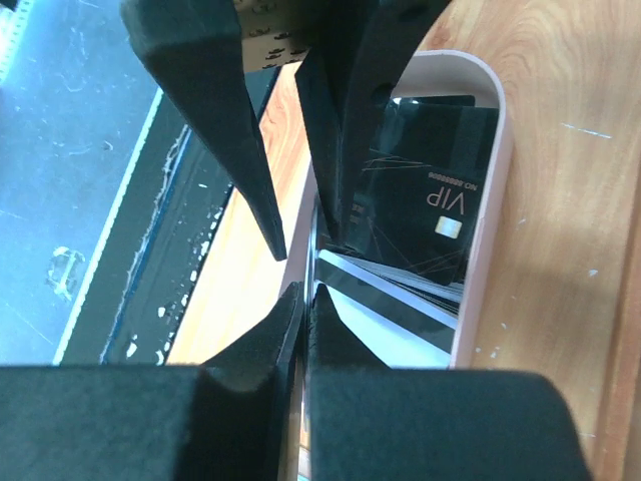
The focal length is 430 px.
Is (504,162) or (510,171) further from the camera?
(510,171)

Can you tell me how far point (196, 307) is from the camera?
32.5 centimetres

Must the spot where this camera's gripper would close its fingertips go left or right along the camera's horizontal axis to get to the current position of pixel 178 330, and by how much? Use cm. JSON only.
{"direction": "left", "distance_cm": 10.4}

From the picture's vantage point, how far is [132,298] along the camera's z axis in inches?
14.26

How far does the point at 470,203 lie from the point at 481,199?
1.5 cm

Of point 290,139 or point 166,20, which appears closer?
point 166,20

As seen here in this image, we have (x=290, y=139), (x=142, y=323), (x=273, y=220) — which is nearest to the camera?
(x=273, y=220)

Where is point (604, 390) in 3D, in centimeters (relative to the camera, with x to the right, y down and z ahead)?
(12.7, 6.7, 18.9)

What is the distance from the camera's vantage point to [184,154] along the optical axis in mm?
361

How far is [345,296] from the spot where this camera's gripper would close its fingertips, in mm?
88

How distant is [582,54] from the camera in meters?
0.220

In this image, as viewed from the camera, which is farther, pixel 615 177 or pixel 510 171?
pixel 510 171

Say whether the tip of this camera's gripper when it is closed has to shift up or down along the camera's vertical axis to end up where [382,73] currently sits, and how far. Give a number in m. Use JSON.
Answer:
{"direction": "up", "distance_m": 0.066}

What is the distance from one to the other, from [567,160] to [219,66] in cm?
18.9

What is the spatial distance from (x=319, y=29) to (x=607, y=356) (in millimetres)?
185

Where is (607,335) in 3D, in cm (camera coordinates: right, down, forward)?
(13.1, 4.3, 19.3)

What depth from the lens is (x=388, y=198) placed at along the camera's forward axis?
228mm

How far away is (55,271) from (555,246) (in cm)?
43.4

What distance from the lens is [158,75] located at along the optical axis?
92 millimetres

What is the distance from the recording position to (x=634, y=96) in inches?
8.07

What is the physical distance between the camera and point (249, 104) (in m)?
0.116

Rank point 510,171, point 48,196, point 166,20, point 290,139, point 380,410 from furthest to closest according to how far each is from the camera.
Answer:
1. point 48,196
2. point 290,139
3. point 510,171
4. point 166,20
5. point 380,410

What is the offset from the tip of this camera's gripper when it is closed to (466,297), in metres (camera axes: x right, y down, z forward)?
(0.067, 0.006, 0.036)

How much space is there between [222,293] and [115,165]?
0.613ft

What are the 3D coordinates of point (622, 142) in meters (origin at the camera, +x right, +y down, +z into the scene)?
(0.146, -0.047, 0.204)

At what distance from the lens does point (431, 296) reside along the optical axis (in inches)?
8.33
